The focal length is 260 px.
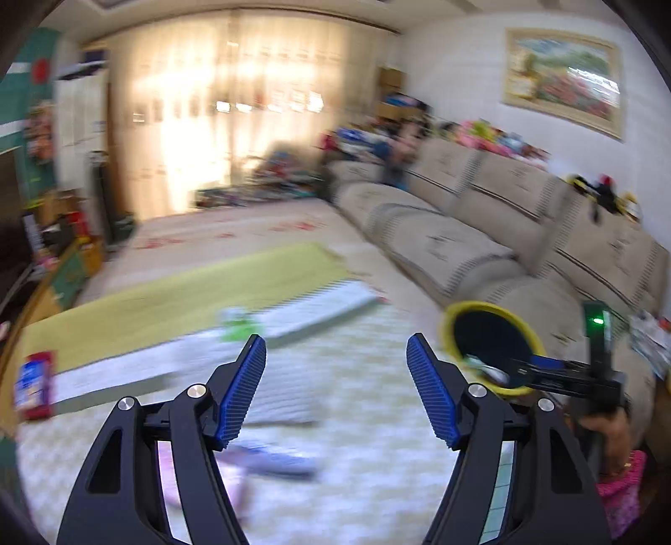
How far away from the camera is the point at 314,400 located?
25.1 centimetres

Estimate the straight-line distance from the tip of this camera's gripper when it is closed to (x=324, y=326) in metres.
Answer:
0.216

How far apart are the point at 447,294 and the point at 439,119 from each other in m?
1.738

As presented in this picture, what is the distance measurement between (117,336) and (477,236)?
60.43 inches

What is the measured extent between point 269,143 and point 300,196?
0.716 meters

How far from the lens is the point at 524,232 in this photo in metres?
1.155

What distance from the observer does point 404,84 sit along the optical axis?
2212mm

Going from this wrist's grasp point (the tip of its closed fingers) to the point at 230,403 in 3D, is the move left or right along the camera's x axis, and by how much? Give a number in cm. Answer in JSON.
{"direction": "left", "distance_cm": 3.3}

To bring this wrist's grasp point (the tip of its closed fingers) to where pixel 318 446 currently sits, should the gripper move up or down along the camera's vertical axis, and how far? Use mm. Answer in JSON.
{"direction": "down", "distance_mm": 127}

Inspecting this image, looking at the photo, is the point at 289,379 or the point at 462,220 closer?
the point at 289,379

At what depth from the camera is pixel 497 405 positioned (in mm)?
62

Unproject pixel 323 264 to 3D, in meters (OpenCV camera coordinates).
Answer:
(-0.017, -0.022, 0.450)

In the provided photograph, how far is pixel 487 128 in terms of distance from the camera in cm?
144.9

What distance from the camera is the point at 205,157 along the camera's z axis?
2.184m

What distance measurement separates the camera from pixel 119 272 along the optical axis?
119.7cm

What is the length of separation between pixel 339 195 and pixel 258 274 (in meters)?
1.765

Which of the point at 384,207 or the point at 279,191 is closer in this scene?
the point at 384,207

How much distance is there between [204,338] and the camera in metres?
0.301

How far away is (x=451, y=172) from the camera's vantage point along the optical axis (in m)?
1.662

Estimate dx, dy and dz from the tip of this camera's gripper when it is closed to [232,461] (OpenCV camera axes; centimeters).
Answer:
(-9.3, 13.7, 5.1)

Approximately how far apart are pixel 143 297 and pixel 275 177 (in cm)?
231.3

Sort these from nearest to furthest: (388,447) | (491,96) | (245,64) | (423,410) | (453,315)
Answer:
(388,447), (423,410), (453,315), (491,96), (245,64)

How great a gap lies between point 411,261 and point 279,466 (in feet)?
4.055

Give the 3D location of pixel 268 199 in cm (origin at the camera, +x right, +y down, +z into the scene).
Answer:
(-61.0, -72.8, 230.3)

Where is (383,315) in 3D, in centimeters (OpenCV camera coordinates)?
(7.3, 5.6, 37.2)

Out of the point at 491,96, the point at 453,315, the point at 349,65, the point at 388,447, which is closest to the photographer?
the point at 388,447
